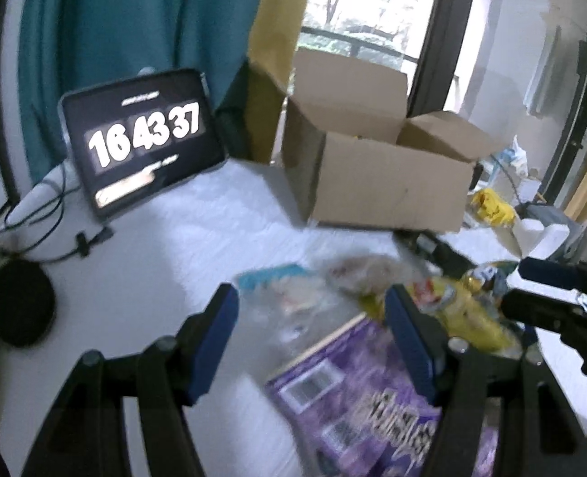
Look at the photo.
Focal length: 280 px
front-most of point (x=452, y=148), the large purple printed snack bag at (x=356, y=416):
large purple printed snack bag at (x=356, y=416)
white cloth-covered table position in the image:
(x=203, y=225)
